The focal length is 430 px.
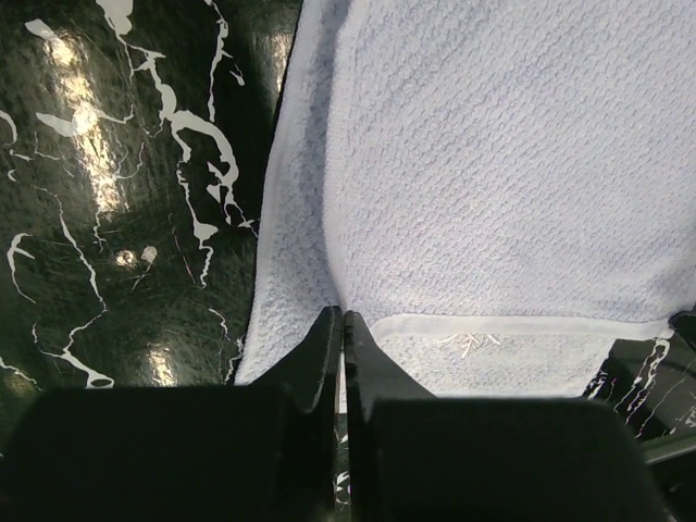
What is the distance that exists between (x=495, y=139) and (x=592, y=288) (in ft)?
0.360

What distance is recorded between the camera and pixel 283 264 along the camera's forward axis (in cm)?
16.6

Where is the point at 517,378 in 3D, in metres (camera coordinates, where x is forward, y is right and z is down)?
(0.253, 0.101, 0.068)

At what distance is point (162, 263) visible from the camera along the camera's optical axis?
153 millimetres

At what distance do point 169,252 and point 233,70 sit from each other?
0.219ft

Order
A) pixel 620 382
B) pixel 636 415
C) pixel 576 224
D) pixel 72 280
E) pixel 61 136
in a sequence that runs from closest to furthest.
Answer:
pixel 61 136, pixel 72 280, pixel 576 224, pixel 620 382, pixel 636 415

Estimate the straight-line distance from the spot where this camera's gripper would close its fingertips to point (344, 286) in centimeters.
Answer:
3.0

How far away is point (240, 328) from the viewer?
0.588ft

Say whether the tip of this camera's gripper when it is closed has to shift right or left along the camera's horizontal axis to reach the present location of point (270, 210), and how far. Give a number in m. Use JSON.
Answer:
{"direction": "left", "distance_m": 0.027}

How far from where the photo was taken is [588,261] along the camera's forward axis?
8.12 inches

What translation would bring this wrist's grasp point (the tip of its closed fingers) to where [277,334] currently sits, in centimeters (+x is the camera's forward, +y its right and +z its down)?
(3.5, -2.9, 1.1)

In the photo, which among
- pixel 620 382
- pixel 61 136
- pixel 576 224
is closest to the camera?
pixel 61 136

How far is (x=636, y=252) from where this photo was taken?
0.693ft

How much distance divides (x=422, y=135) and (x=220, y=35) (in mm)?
73

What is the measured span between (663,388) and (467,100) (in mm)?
325

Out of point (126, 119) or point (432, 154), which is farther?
point (432, 154)

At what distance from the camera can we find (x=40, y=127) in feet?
0.391

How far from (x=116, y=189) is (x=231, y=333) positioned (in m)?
0.073

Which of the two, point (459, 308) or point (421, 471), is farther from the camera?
point (459, 308)

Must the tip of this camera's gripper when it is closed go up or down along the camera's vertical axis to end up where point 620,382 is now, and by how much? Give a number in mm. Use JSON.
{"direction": "down", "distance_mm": 67}

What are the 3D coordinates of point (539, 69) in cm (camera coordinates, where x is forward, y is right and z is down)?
(14.9, 6.7, -6.9)

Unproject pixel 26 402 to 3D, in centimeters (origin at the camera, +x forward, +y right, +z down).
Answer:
(16.8, -12.9, 5.5)

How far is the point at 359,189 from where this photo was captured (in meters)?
0.156

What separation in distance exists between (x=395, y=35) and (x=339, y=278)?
91mm

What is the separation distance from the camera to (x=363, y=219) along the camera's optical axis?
0.535 feet

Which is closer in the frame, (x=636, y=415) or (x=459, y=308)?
(x=459, y=308)

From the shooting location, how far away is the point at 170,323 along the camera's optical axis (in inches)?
6.60
